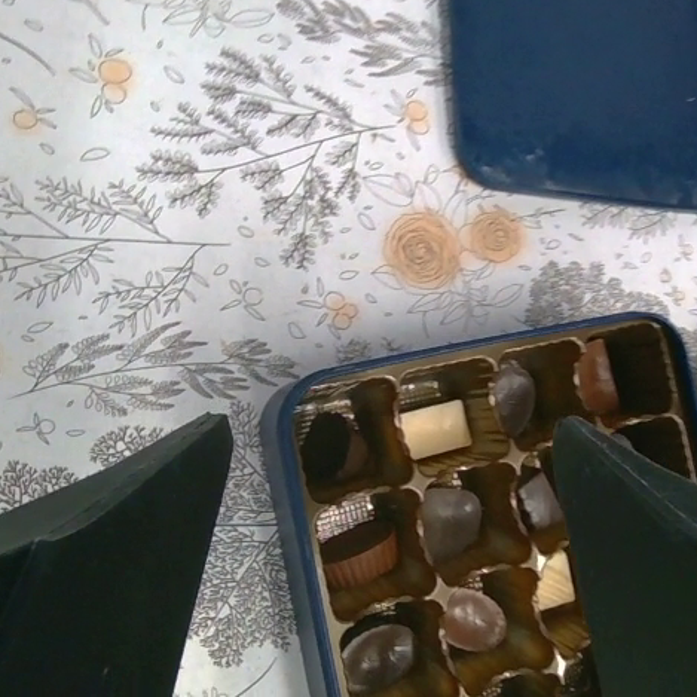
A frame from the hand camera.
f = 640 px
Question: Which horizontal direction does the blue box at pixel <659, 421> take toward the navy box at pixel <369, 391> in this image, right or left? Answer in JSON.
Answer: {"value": "left"}

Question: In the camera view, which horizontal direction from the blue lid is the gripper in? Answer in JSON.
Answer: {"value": "left"}

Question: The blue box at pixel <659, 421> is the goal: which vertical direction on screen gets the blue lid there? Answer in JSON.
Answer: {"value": "down"}

